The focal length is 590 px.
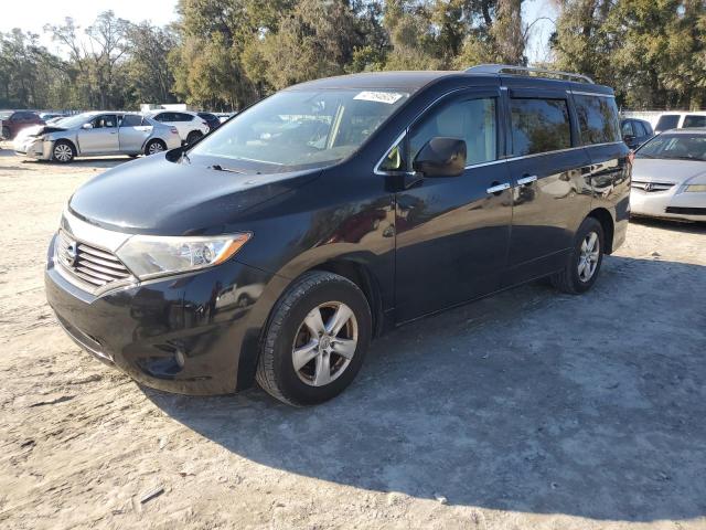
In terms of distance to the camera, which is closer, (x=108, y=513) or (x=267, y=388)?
(x=108, y=513)

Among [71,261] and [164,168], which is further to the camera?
[164,168]

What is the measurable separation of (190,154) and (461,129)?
1.92 metres

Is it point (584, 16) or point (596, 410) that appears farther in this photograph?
point (584, 16)

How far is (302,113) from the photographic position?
407 cm

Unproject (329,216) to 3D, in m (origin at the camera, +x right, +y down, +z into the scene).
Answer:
(-0.13, -0.26, 3.17)

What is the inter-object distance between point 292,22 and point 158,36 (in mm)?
43252

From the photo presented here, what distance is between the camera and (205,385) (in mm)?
2957

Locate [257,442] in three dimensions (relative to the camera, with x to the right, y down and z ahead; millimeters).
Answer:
(-494, 917, 3049)

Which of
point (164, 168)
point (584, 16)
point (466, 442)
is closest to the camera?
point (466, 442)

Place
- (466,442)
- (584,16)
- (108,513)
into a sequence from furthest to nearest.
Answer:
(584,16) > (466,442) > (108,513)

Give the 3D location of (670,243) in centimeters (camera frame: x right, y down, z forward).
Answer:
(418, -28, 777)

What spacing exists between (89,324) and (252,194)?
3.43 feet

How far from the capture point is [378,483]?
9.09 ft

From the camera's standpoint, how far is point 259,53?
4919 cm

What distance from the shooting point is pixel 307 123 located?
396cm

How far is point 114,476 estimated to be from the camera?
2.76m

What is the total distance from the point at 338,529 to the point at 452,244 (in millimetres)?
2005

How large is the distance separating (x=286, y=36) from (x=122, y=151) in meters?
29.8

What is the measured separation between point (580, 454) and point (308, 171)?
2077mm

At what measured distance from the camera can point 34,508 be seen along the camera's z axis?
2535 mm

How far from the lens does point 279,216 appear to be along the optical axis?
2984 mm

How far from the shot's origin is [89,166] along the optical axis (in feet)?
55.3
